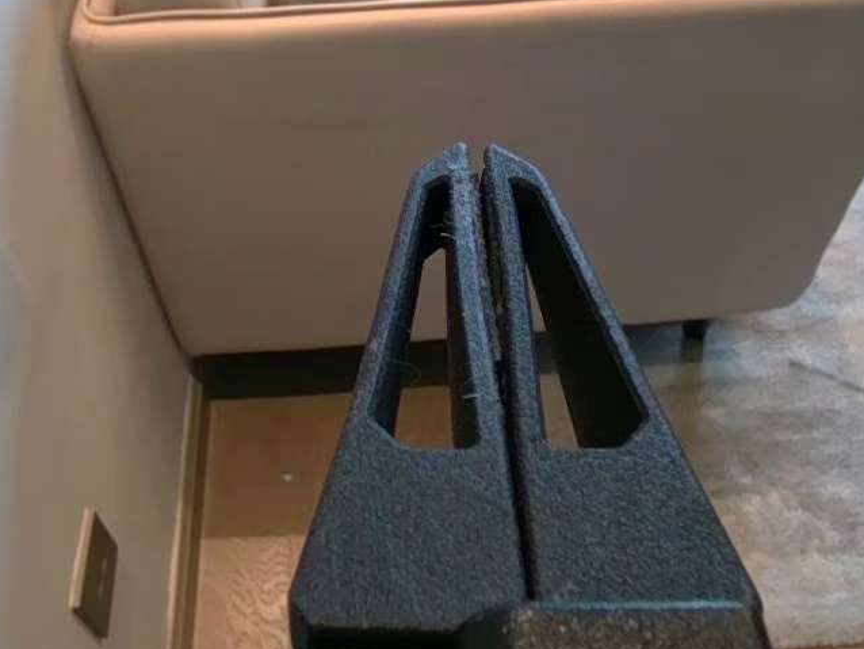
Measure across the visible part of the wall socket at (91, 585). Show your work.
Physical size ≈ 9.0 cm
Edge pixels: (87, 627), (99, 518)
Size in pixels = sqrt((99 - 87)^2 + (627 - 518)^2) = 110 px
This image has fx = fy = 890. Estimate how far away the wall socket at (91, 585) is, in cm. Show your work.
Distance = focal length * physical size / size in pixels = 890 * 9.0 / 110 = 72.8 cm
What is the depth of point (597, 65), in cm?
85.4
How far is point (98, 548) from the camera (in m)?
0.780
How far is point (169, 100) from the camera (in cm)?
83.8
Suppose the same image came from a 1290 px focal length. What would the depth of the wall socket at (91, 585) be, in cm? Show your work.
Distance = focal length * physical size / size in pixels = 1290 * 9.0 / 110 = 105.5 cm
